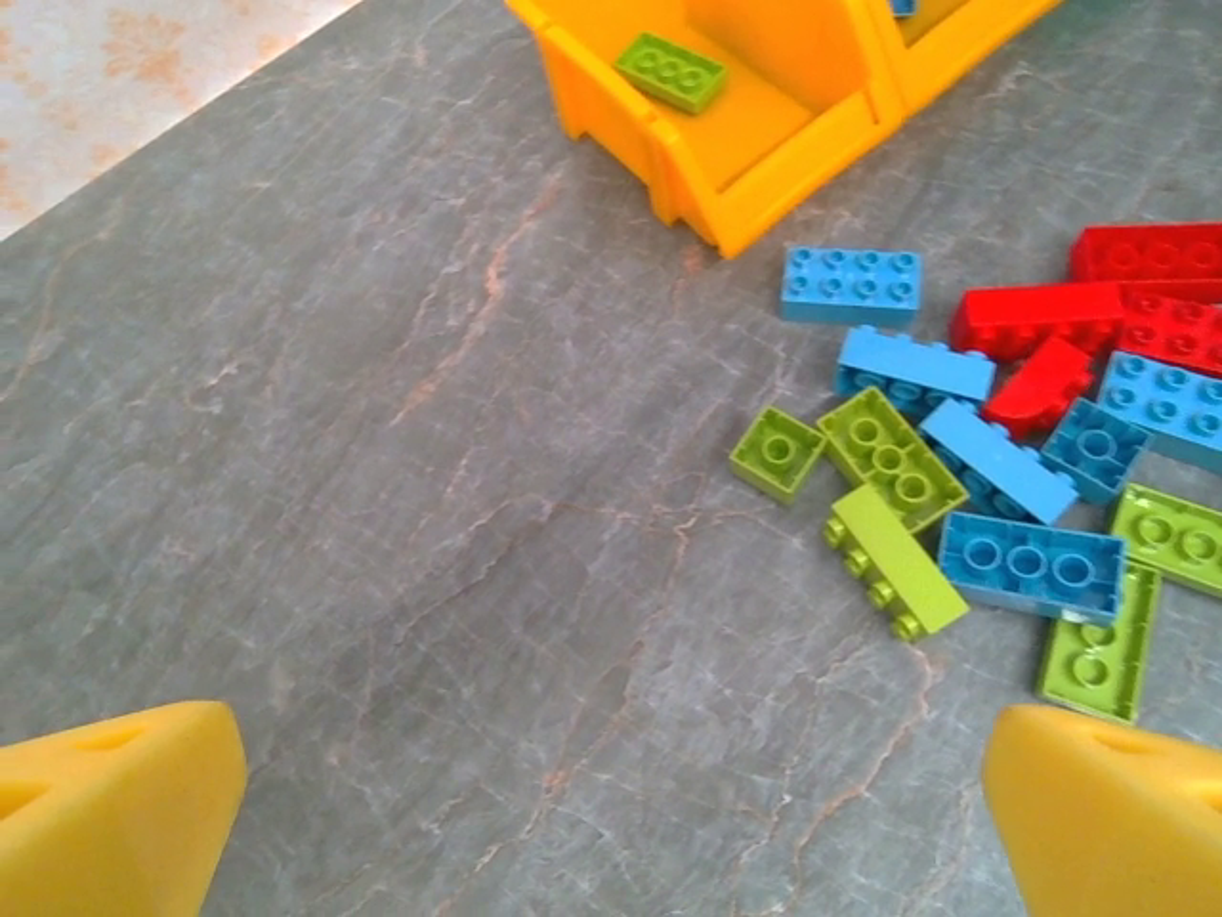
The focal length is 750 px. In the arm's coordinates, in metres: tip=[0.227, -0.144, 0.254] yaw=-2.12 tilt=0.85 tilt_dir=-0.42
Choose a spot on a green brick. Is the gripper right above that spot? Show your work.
Green brick: at (669, 71)
Spot straight below the gripper: (702, 760)
Gap right in the picture ≈ 0.003 m
Gap up in the picture ≈ 0.380 m
Picture right, in the arm's axes = (cos(yaw), sin(yaw)) = (cos(-2.12), sin(-2.12)) = (-0.522, -0.853)
Picture up, in the arm's axes = (-sin(yaw), cos(yaw)) = (0.853, -0.522)
Move = gap right × picture right + gap up × picture up = 0.003 × (-0.522, -0.853) + 0.380 × (0.853, -0.522) = (0.323, -0.201) m
Goal = tip + move = (0.227, -0.144) + (0.323, -0.201) = (0.550, -0.345) m
Length of the move = √(0.323² + (-0.201)²) = 0.380 m
Lined up (within 0.02 m)? 0.380 ≥ 0.02, so no
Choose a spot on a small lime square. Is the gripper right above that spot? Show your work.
Small lime square: at (778, 453)
Spot straight below the gripper: (702, 760)
Gap right in the picture ≈ 0.043 m
Gap up in the picture ≈ 0.133 m
Picture right, in the arm's axes = (cos(yaw), sin(yaw)) = (cos(-2.12), sin(-2.12)) = (-0.522, -0.853)
Picture up, in the arm's axes = (-sin(yaw), cos(yaw)) = (0.853, -0.522)
Move = gap right × picture right + gap up × picture up = 0.043 × (-0.522, -0.853) + 0.133 × (0.853, -0.522) = (0.091, -0.106) m
Goal = tip + move = (0.227, -0.144) + (0.091, -0.106) = (0.318, -0.250) m
Length of the move = √(0.091² + (-0.106)²) = 0.140 m
Lined up (within 0.02 m)? 0.140 ≥ 0.02, so no
